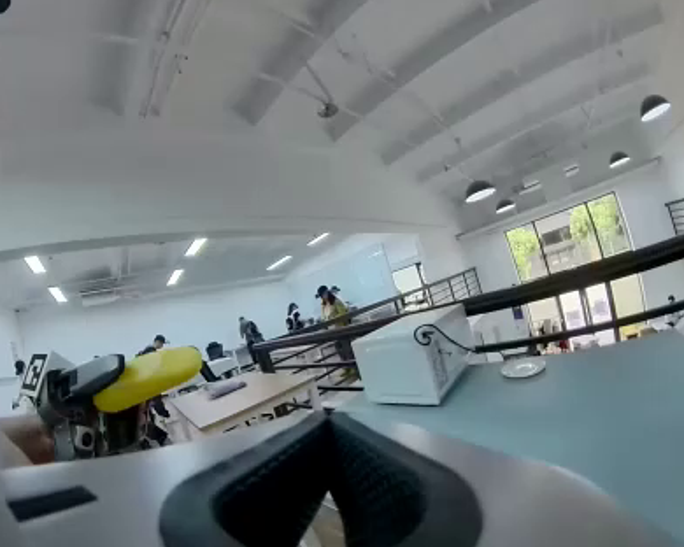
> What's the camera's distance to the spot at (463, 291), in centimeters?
Looks like 656.2 centimeters.
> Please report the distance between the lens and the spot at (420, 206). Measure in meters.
The spot at (420, 206) sits about 5.491 meters away.
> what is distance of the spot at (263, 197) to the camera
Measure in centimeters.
Its depth is about 285.6 centimeters.
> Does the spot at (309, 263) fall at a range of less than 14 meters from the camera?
yes
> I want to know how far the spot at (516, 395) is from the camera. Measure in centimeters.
It's about 63.9 centimeters away.
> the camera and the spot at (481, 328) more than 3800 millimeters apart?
yes
